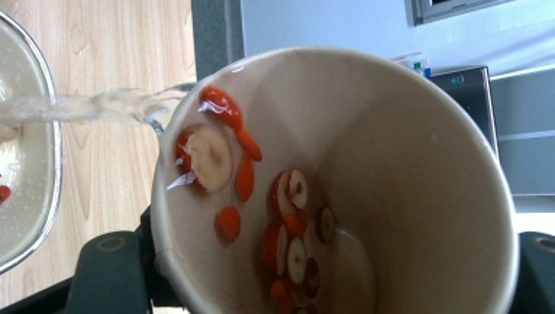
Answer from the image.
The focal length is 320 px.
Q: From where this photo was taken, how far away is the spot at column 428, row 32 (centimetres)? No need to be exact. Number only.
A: 125
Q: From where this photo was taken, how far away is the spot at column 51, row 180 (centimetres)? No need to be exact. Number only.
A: 18
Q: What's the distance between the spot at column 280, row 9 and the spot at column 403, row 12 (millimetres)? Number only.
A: 589
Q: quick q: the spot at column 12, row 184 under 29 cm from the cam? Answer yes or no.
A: yes
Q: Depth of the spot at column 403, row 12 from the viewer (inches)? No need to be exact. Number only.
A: 51
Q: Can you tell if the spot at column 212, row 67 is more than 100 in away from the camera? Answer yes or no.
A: no
